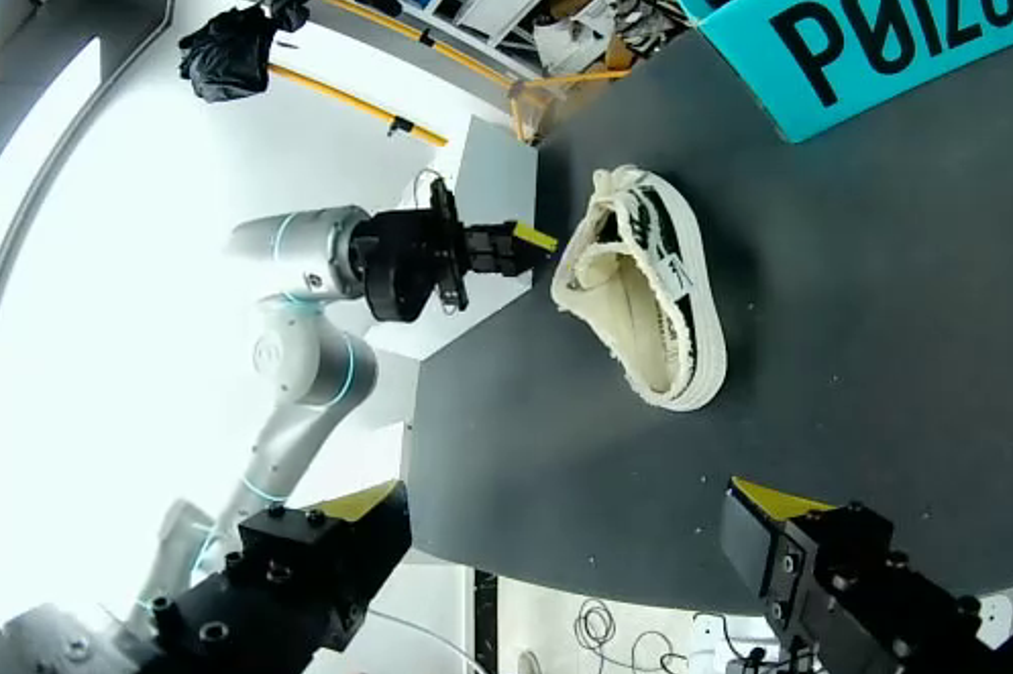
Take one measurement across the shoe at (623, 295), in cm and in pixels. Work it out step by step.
True size ≈ 12.8 cm
Edge pixels: (563, 309), (708, 276)
Size in pixels = √((708 - 563)² + (309 - 276)²) = 149 px
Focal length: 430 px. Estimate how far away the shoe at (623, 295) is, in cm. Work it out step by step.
Depth = focal length · true size / size in pixels = 430 · 12.8 / 149 = 36.9 cm
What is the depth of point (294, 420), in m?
0.366
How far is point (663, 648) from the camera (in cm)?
100.7
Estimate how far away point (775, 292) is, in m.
0.311
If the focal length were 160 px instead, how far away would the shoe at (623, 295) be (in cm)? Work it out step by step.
Depth = focal length · true size / size in pixels = 160 · 12.8 / 149 = 13.7 cm
